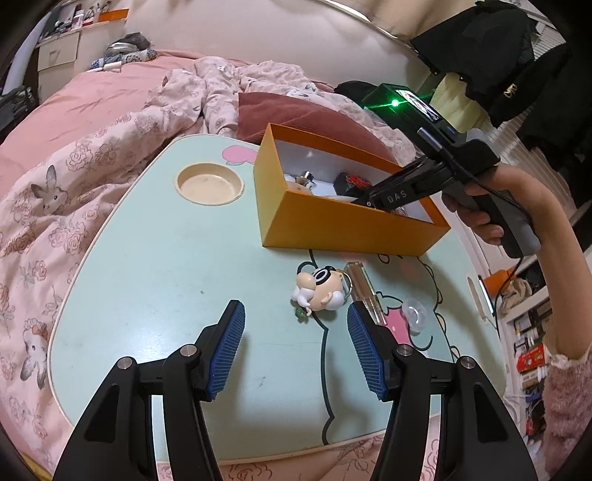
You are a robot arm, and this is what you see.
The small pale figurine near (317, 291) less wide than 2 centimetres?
No.

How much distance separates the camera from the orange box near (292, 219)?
18.5 centimetres.

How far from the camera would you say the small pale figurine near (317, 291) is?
16.3 centimetres.

